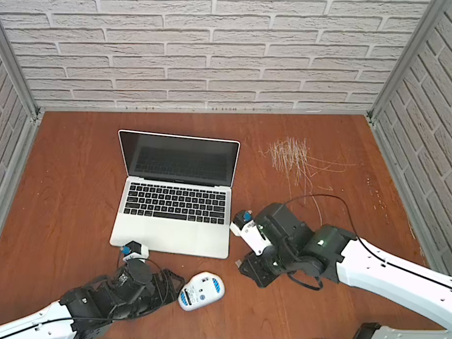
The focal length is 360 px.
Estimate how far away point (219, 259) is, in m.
0.903
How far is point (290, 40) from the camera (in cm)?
106.5
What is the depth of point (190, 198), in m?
1.007
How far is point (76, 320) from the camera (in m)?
0.587
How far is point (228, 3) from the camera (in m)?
0.969
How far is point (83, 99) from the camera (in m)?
1.236
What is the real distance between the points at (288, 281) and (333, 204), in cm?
39.1
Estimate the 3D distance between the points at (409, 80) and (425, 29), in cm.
16.3
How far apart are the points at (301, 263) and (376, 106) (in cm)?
84.6
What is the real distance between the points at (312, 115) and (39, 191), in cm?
91.3
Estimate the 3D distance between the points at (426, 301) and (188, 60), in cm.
85.0
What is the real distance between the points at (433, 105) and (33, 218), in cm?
113.8
